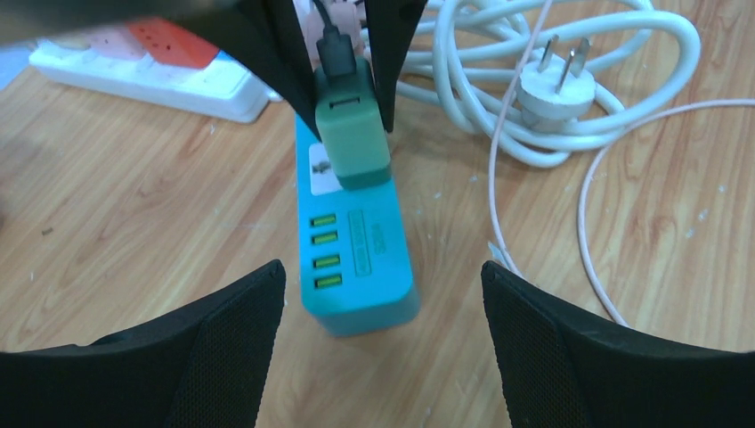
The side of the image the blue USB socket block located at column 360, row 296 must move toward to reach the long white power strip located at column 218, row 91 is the left.
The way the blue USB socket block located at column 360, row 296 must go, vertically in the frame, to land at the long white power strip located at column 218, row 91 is up.
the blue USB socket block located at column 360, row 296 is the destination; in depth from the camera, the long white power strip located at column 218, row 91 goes closer
